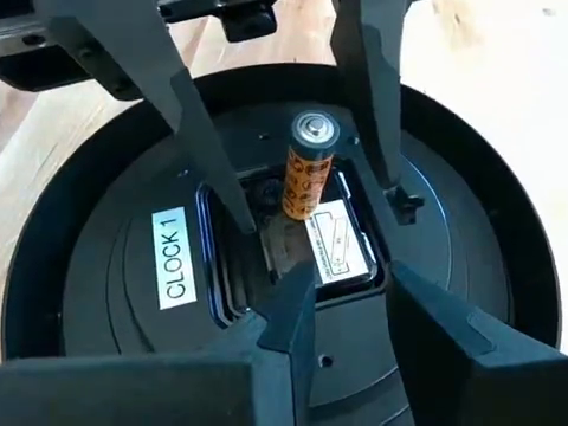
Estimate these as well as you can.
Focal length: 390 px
### In a 180-degree rotated copy of this photo, is the gripper to the right of the round clock?
a) yes
b) no
b

### Which direction should the round clock be nudged, left or right, to bring it sideways toward the battery near (x=305, y=172) in the picture?
a) left
b) right
b

